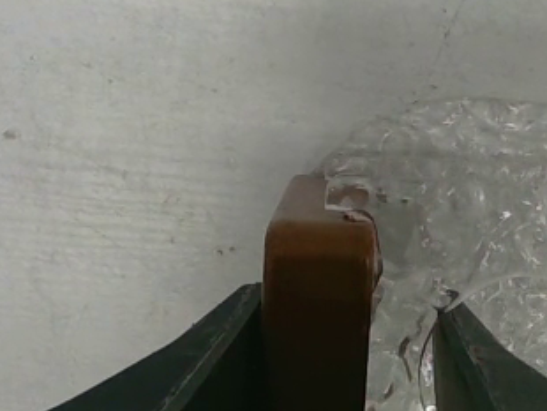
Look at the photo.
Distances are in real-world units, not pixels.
Tell me the distance between point (265, 401) and point (542, 140).
=> 11.6 centimetres
Which one is farther, camera-wise: point (265, 401) or point (142, 76)?
=> point (142, 76)
Depth reading at point (493, 217)?
=> 19.6 centimetres
How far would I have to move to get from point (9, 283) to point (493, 217) in a straight line?
=> 14.3 centimetres
Judge whether point (542, 140) lies more than 30 centimetres away from the camera.
=> no
Camera-to-point (9, 283) range?
=> 21.5 centimetres
